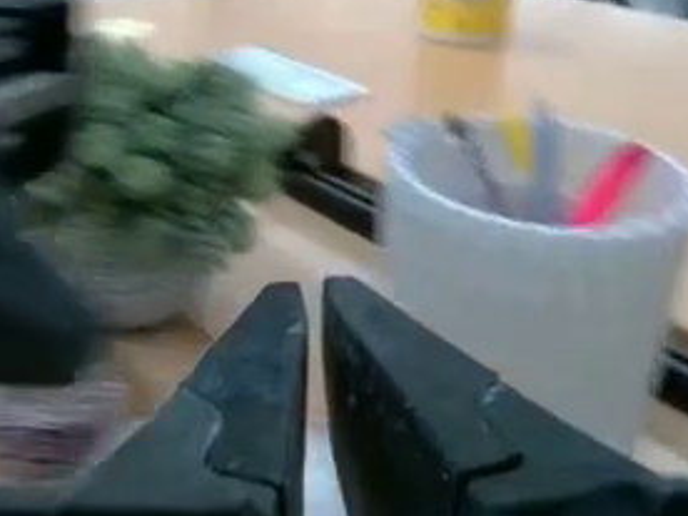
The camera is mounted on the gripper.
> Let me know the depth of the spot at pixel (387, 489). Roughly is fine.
3 inches
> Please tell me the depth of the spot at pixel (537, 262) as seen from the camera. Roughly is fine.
11 inches
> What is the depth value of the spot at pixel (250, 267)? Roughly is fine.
19 inches
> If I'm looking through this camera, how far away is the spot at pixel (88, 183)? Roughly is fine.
14 inches
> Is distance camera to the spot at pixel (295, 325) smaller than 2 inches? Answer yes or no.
no
